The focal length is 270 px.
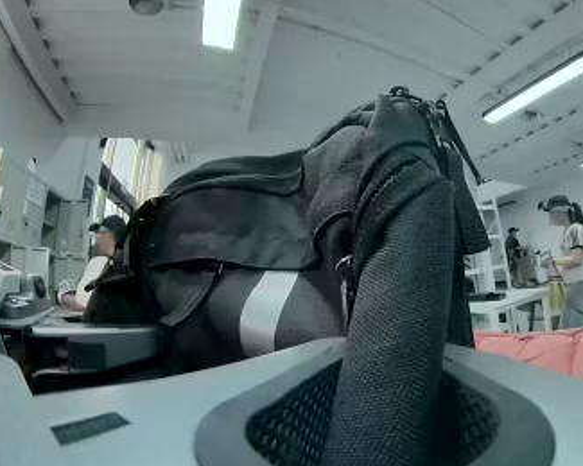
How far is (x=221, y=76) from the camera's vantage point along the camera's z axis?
2332 mm

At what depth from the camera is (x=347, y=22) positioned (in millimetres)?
1656

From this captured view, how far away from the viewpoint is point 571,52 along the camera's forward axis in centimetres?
128.4

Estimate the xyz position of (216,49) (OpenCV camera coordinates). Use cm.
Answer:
(-69.5, -144.2, 200.2)

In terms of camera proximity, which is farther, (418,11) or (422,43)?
(422,43)

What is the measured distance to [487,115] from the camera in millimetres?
2057

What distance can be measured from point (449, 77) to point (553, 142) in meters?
2.834

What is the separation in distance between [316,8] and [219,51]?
0.873m

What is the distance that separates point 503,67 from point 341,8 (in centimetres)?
152.9

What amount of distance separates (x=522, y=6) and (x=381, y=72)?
4.435ft

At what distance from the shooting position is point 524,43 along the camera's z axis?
1361 mm

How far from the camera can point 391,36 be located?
1718mm

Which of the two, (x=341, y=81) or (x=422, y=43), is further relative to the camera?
(x=341, y=81)

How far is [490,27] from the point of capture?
54.49 inches

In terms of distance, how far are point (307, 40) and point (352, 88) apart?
29.45 inches

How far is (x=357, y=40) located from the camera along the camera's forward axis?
181.5 centimetres

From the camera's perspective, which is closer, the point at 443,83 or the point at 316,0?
the point at 316,0

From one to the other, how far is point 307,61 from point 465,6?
1.367 m

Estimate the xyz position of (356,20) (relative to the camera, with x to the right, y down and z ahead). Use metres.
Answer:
(0.371, -1.563, 1.626)

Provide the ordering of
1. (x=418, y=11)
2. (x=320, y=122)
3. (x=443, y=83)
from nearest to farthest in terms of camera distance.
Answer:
1. (x=418, y=11)
2. (x=443, y=83)
3. (x=320, y=122)

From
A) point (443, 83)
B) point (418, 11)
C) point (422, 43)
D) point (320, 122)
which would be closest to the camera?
point (418, 11)

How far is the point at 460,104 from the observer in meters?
2.200

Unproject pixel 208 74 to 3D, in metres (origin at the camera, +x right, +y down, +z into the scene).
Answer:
(-0.818, -1.391, 2.313)
